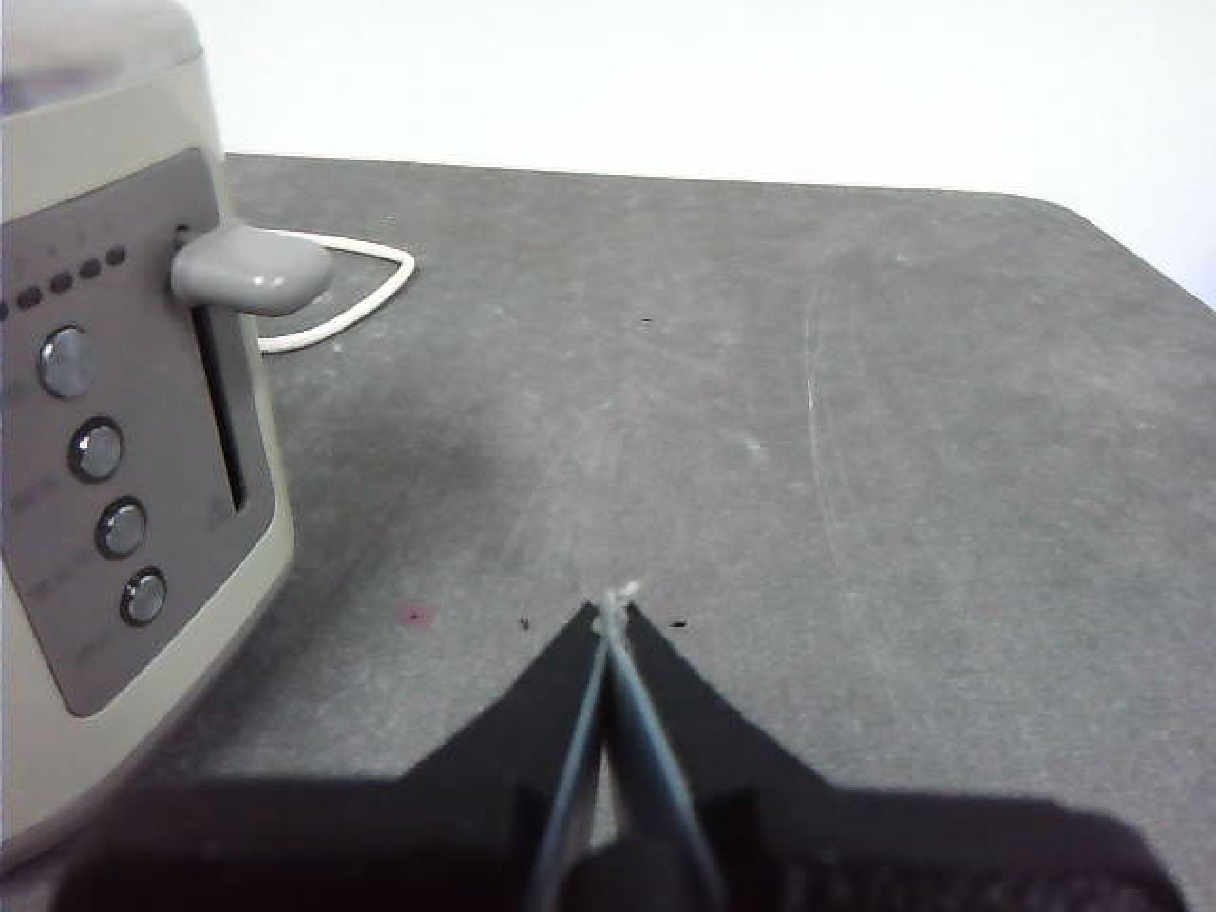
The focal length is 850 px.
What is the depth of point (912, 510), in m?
0.36
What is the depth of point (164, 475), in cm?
20.1
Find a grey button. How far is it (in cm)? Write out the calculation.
Location: (124, 523)
Edges: (121, 500), (121, 555)
Apparent size = 555 - 500 = 55 px
Real size ≈ 1.2 cm
Depth = focal length · real size / apparent size = 850 · 1.2 / 55 = 18.5 cm
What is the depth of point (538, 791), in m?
0.07
